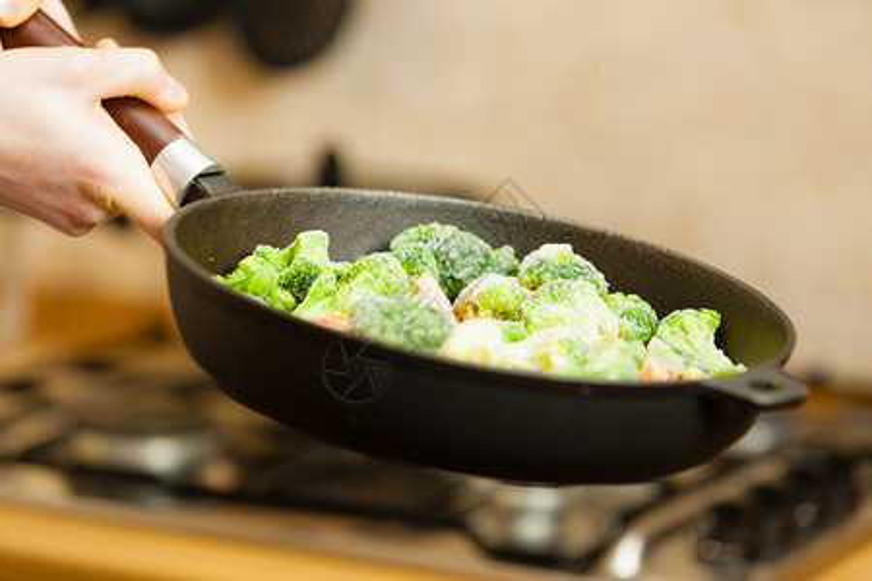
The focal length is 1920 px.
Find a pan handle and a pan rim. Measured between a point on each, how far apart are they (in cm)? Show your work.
Pan handle: pixel (760, 388), depth ~ 72.3 cm
Pan rim: pixel (442, 361), depth ~ 70.3 cm
Gap across the image ~ 12.0 cm
Depth gap = 72.3 - 70.3 = 2.0 cm
Straight-line distance = sqrt(gap across the image**2 + depth gap**2) = sqrt(12.0**2 + 2.0**2) = 12.2 cm
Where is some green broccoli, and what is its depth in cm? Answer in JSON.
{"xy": [452, 254], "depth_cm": 85.9}
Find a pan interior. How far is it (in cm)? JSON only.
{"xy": [493, 223], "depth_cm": 92.6}
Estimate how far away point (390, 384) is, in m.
0.719
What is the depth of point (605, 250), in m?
0.911
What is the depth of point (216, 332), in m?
0.753
